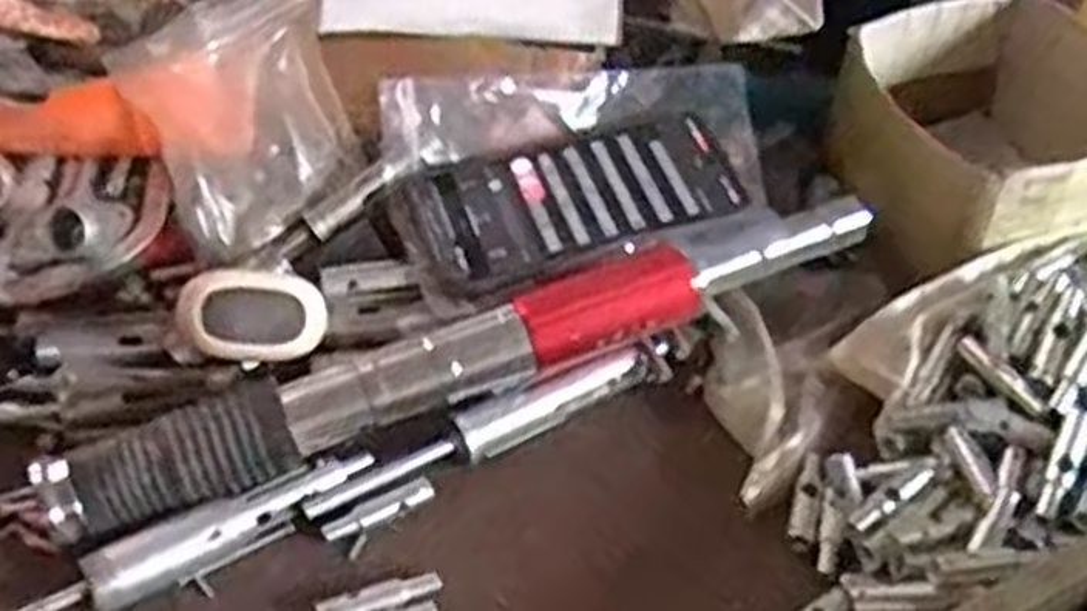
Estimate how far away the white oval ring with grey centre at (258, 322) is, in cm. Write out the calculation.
Opposite edges: (173, 312), (329, 317)
Physical size ≈ 7.1 cm
Size in pixels = √((329 - 173)² + (317 - 312)²) = 156 px
Focal length ≈ 1110 px
Distance from the camera = focal length × physical size / size in pixels = 1110 × 7.1 / 156 = 50.5 cm
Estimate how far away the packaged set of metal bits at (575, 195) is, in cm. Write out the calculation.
Opposite edges: (414, 247), (721, 149)
Physical size ≈ 16.3 cm
Size in pixels = √((721 - 414)² + (247 - 149)²) = 322 px
Distance from the camera = focal length × physical size / size in pixels = 1110 × 16.3 / 322 = 56.2 cm
